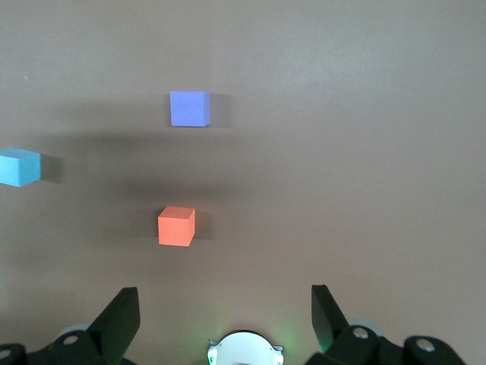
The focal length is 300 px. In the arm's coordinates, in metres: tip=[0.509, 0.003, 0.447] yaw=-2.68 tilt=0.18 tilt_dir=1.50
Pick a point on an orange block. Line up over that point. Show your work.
Orange block: pixel (176, 220)
Spot straight below the gripper: (257, 154)
Error right in the image ≈ -0.158 m
Error up in the image ≈ -0.124 m
Image right, in the arm's axes = (cos(yaw), sin(yaw)) = (cos(-2.68), sin(-2.68)) = (-0.895, -0.445)
Image up, in the arm's axes = (-sin(yaw), cos(yaw)) = (0.445, -0.895)
Move = error right × image right + error up × image up = -0.158 × (-0.895, -0.445) + (-0.124) × (0.445, -0.895) = (0.086, 0.181) m
New position = tip + move = (0.509, 0.003) + (0.086, 0.181) = (0.595, 0.184) m
Length of the move = √(0.086² + 0.181²) = 0.200 m
Lined up to begin with (within 0.02 m)? 0.200 ≥ 0.02, so no
